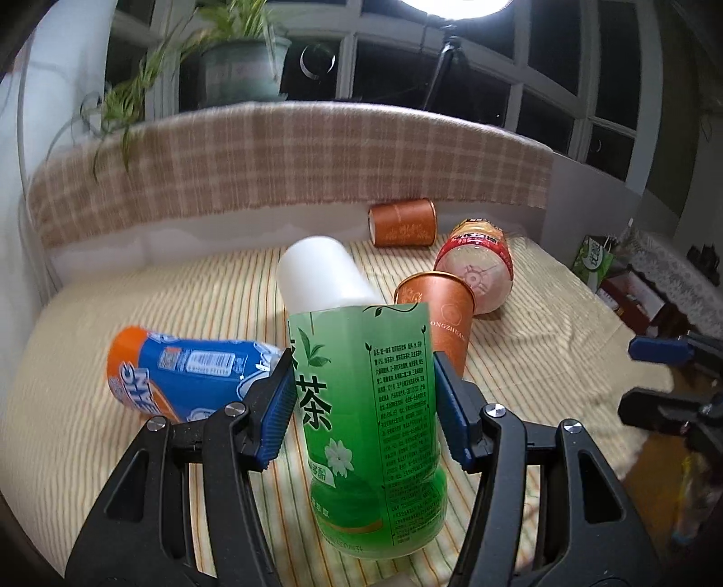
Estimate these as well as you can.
Input: Which is nearest the camera out of pixel (526, 292) and the green tea cup @ (371, 407)?
A) pixel (526, 292) B) the green tea cup @ (371, 407)
Output: B)
Input: Is pixel (315, 97) located more distant from the camera compared to pixel (511, 275)?
A) Yes B) No
Output: A)
Input: From the green tea cup @ (371, 407), how far is pixel (457, 86)?
A) 207 cm B) 318 cm C) 135 cm
Output: C)
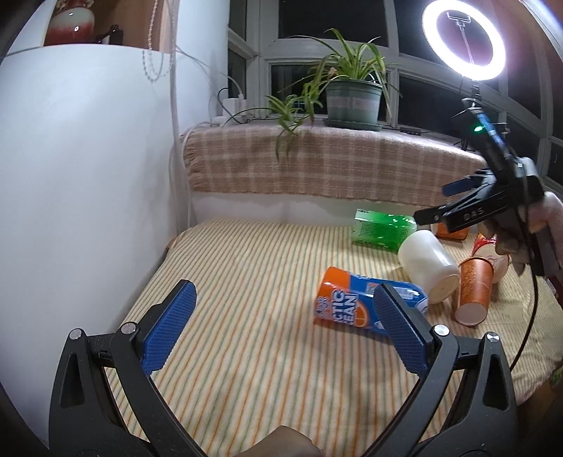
Input: Is the green pack @ (382, 229) located more distant from the camera compared to the potted plant @ (354, 98)?
A) Yes B) No
Output: B)
Input: From the white cup @ (428, 265), how far is pixel (152, 205)?
A) 47 cm B) 85 cm C) 26 cm D) 153 cm
Output: A)
